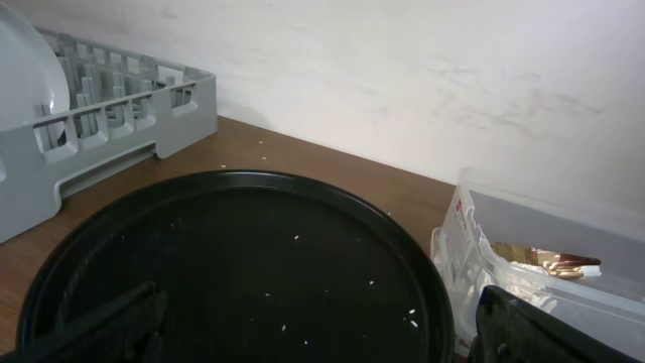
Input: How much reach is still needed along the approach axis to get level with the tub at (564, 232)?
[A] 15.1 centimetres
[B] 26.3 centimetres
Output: [B] 26.3 centimetres
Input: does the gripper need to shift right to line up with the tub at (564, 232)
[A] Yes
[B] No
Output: [A] Yes
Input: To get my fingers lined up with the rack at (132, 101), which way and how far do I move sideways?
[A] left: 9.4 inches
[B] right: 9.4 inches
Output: [A] left: 9.4 inches
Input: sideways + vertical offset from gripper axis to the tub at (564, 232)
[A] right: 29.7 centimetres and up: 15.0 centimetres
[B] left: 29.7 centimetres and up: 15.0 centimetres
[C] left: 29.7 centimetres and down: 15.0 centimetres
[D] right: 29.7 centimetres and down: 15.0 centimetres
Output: [D] right: 29.7 centimetres and down: 15.0 centimetres
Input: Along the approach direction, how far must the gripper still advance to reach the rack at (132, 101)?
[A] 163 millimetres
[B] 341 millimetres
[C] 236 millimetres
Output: [B] 341 millimetres
